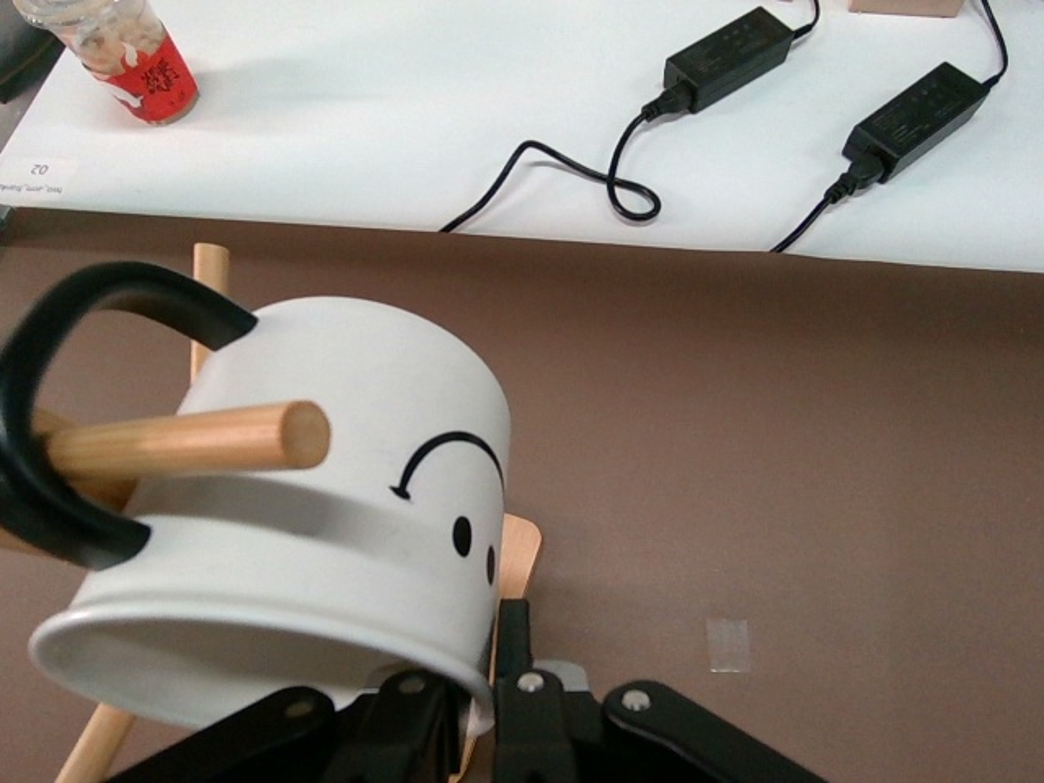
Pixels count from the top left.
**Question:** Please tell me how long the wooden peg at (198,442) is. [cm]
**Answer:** 4.9 cm

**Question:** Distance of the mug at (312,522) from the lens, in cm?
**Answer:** 11.6 cm

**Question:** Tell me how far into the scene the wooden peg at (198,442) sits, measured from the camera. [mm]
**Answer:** 103 mm

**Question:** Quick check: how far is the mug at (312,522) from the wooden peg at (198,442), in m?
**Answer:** 0.025 m

